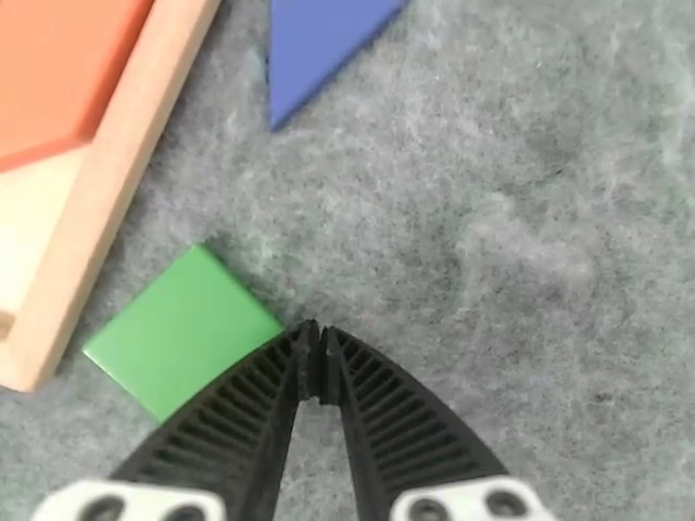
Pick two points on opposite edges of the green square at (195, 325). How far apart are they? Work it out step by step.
True size ≈ 3.4 cm
Opposite edges: (126, 389), (240, 284)
Size in the image = √((240 - 126)² + (389 - 284)²) = 155 px
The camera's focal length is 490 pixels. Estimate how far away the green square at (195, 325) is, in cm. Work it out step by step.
Depth = focal length × true size / size in the image = 490 × 3.4 / 155 = 10.7 cm
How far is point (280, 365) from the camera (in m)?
0.110
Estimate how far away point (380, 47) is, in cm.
12.5
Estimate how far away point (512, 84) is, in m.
0.129
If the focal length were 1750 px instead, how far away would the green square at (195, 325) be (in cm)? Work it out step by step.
Depth = focal length × true size / size in the image = 1750 × 3.4 / 155 = 38.4 cm
